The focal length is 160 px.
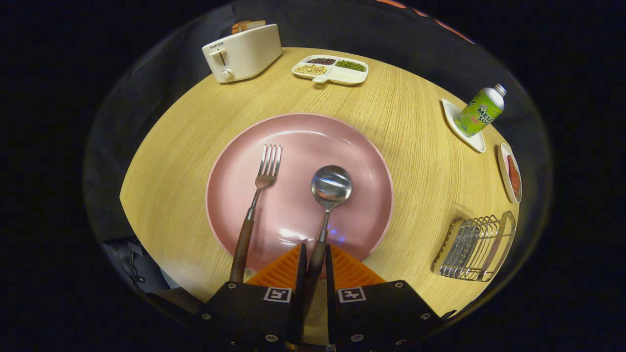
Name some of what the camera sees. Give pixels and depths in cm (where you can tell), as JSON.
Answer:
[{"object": "fork", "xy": [267, 180], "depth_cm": 18.3}, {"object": "plate", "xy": [298, 142], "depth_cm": 20.2}, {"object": "holder", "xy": [476, 250]}, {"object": "spoon", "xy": [331, 187], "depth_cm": 16.6}, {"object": "wooden bench", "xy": [415, 161], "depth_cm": 20.6}]

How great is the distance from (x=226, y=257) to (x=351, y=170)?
0.673 feet

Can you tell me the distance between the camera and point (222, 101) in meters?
0.251

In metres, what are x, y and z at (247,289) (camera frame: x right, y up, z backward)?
(-0.039, -0.068, -0.064)

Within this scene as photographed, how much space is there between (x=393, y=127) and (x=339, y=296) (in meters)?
0.264

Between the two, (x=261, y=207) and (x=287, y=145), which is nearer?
(x=261, y=207)

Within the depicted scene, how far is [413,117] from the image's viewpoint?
23.8 centimetres

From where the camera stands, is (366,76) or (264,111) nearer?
(264,111)

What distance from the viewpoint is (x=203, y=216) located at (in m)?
0.176

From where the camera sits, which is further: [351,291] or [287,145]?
[287,145]

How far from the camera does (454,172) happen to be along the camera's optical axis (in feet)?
0.652

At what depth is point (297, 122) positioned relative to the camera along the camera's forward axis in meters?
0.196

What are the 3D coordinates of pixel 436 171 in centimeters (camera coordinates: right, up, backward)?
(18.8, 2.0, -20.0)

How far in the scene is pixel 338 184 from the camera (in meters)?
0.166

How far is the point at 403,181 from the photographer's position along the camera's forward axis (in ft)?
0.641

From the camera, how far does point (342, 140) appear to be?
200mm

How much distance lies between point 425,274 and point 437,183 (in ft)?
0.512

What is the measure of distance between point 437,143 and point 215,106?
436mm
